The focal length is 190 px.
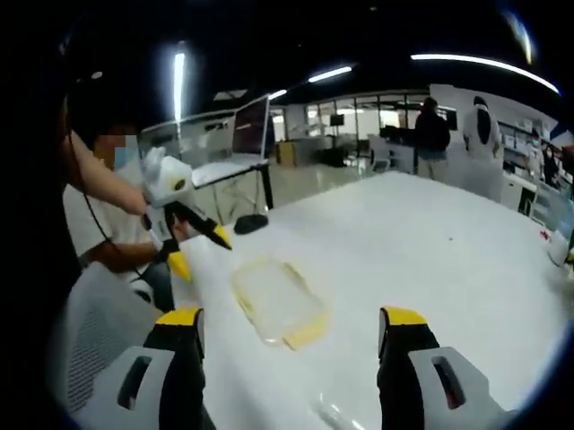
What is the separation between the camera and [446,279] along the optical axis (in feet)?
0.834

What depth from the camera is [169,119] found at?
4010 mm

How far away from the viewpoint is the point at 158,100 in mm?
2908

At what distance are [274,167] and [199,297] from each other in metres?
4.504

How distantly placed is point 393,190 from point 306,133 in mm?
4582

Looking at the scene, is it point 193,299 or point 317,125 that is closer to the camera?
point 193,299

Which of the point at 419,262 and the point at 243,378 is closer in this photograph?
the point at 243,378

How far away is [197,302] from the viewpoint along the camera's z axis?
28.7 centimetres

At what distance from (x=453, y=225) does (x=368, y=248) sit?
320mm

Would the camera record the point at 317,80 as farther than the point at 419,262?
Yes

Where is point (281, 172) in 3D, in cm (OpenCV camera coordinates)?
(-18.9, -107.8, 417.1)

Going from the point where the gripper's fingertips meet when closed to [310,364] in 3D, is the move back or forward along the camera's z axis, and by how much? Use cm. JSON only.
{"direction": "forward", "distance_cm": 5.6}

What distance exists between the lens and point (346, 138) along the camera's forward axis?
4430 millimetres

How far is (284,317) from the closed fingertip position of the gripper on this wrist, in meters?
0.156

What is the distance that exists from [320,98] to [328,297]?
17.347 ft

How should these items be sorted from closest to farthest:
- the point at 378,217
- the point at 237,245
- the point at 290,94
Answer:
the point at 237,245, the point at 378,217, the point at 290,94

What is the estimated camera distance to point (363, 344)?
196mm

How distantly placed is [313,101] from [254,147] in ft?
15.739

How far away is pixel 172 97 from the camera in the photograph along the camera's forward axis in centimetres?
306.6

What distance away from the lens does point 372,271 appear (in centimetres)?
31.9

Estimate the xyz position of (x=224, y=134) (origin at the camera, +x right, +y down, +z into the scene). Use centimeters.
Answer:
(-166.3, -219.8, 432.5)

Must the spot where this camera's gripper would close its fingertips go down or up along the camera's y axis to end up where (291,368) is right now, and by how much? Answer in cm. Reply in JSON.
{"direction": "down", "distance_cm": 12.6}

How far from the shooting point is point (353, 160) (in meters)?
4.246

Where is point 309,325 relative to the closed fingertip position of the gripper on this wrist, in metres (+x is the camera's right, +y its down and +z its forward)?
(0.017, 0.093, 0.111)

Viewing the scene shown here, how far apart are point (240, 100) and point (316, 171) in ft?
9.279

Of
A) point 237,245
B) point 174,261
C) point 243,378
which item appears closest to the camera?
point 243,378

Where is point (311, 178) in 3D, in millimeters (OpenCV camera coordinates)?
(420, -798, 3555)
